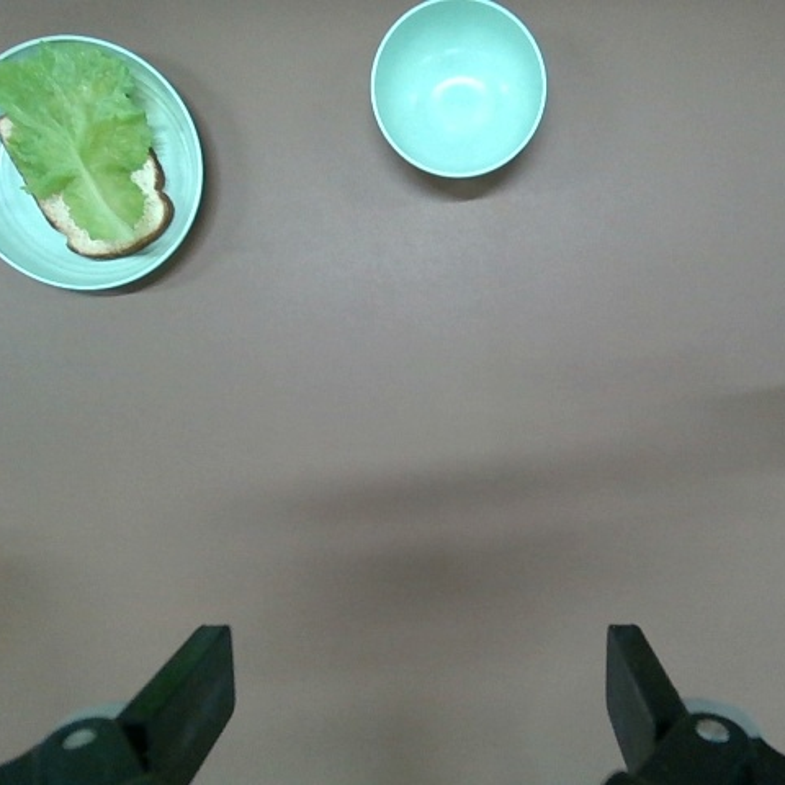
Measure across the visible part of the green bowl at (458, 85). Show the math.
Real size: about 13.7 cm
Edge pixels: (372, 89), (545, 89)
Size in pixels = 545 - 372 = 173 px
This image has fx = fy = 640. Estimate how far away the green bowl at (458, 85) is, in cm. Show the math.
Distance = focal length * real size / size in pixels = 640 * 13.7 / 173 = 50.7 cm
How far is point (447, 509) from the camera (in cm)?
57.5
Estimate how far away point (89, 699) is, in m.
0.587
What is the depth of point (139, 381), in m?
0.557
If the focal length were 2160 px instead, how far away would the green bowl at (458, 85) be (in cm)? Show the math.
Distance = focal length * real size / size in pixels = 2160 * 13.7 / 173 = 171.1 cm
